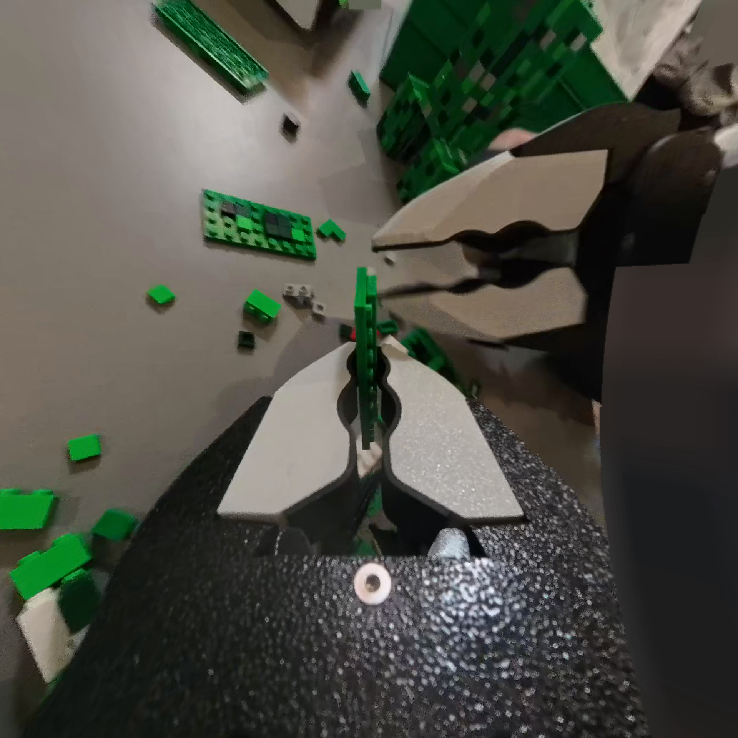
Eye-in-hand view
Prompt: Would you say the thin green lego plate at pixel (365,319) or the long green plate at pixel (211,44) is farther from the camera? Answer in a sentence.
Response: Of the thin green lego plate at pixel (365,319) and the long green plate at pixel (211,44), the one farther from the camera is the long green plate.

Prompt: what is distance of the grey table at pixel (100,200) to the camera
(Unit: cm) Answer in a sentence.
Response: Seen from the camera, the grey table at pixel (100,200) lies at a depth of 14.7 cm.

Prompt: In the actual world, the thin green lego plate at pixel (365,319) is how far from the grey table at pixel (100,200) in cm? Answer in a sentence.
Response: As the crow flies, the thin green lego plate at pixel (365,319) to the grey table at pixel (100,200) is 15.3 cm.

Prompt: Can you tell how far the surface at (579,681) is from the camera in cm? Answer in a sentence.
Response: The surface at (579,681) appears at a camera distance of 4.0 cm.

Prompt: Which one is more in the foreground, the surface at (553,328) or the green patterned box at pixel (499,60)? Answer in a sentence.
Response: Comparing the surface at (553,328) and the green patterned box at pixel (499,60), the smaller distance from the camera belongs to the surface at (553,328).

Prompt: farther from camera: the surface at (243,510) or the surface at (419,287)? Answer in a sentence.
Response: When the surface at (243,510) and the surface at (419,287) are compared by camera distance, the farther is the surface at (419,287).

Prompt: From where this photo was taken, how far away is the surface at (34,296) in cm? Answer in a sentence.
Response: Measured from the camera, the surface at (34,296) is 12.3 cm away.

